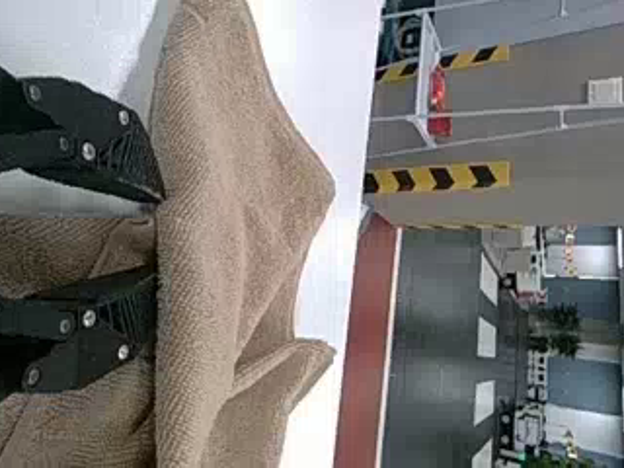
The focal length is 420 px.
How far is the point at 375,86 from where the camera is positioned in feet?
7.766

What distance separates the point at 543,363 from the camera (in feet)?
43.480

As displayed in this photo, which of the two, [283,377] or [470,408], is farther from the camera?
[470,408]

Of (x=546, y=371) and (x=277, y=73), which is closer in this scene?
(x=277, y=73)

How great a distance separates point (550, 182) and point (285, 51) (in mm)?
1860

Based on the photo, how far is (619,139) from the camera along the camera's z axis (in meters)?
1.692

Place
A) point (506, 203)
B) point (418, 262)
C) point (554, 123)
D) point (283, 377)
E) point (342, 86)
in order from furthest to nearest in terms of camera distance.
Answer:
point (418, 262) → point (506, 203) → point (554, 123) → point (342, 86) → point (283, 377)

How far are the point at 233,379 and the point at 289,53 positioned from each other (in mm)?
260

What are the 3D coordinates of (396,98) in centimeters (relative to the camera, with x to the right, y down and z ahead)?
(45.8, -73.3, 228.5)

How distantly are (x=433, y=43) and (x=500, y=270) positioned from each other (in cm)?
682.6

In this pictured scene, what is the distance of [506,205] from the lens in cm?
222.6

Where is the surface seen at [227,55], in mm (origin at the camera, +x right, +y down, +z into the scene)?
(-53, -111, 262)

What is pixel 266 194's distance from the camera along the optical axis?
290 mm

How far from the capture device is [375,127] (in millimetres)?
2304

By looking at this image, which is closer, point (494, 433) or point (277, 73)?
point (277, 73)

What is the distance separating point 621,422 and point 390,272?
44.464ft

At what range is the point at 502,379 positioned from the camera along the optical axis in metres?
8.599

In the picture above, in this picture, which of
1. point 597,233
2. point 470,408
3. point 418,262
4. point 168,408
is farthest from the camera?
point 597,233

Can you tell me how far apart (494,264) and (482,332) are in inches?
56.52

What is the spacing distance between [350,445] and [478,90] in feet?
6.529

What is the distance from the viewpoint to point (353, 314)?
7.805ft

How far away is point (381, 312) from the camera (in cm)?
274.4

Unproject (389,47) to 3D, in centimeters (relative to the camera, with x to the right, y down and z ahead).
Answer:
(44.1, -106.9, 241.8)
